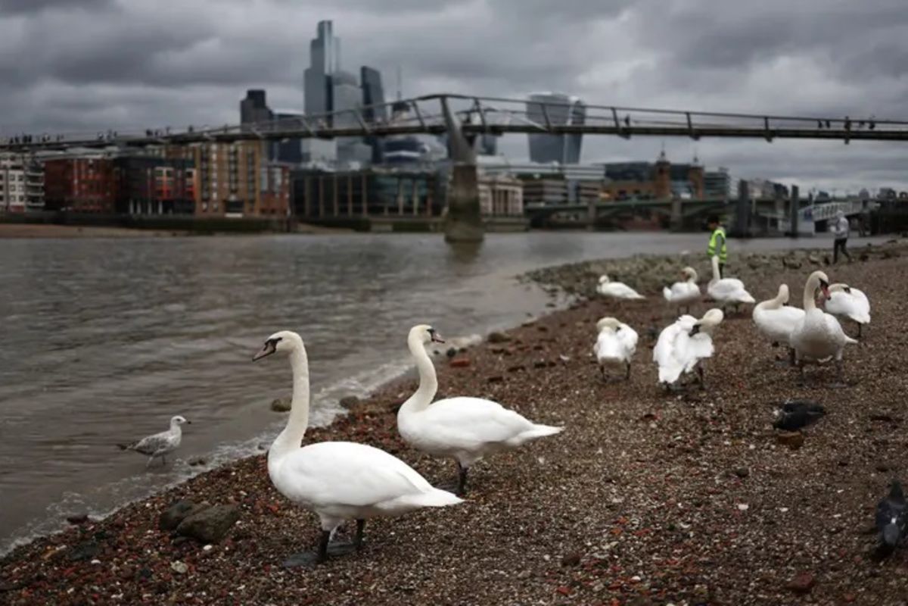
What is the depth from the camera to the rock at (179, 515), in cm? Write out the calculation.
Opposite edges: (159, 528), (191, 500)
True span parallel to the image plane ~ 31.5 cm
Apparent span = sqrt((191 - 159)**2 + (528 - 500)**2) = 43 px
Focal length ~ 910 px
Distance from the camera = focal length * true span / apparent span = 910 * 31.5 / 43 = 666.6 cm
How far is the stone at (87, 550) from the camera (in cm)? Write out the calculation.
Opposite edges: (69, 558), (99, 544)
True span parallel to the image plane ~ 22.9 cm
Apparent span = sqrt((99 - 69)**2 + (558 - 544)**2) = 33 px
Distance from the camera = focal length * true span / apparent span = 910 * 22.9 / 33 = 631.5 cm
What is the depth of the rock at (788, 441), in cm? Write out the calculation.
Opposite edges: (776, 439), (804, 438)
True span parallel to the image plane ~ 22.4 cm
Apparent span = sqrt((804 - 776)**2 + (439 - 438)**2) = 28 px
Distance from the camera = focal length * true span / apparent span = 910 * 22.4 / 28 = 728.0 cm
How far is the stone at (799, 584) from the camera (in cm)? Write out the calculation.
Opposite edges: (785, 588), (815, 578)
True span parallel to the image plane ~ 16.1 cm
Apparent span = sqrt((815 - 785)**2 + (588 - 578)**2) = 32 px
Distance from the camera = focal length * true span / apparent span = 910 * 16.1 / 32 = 457.8 cm
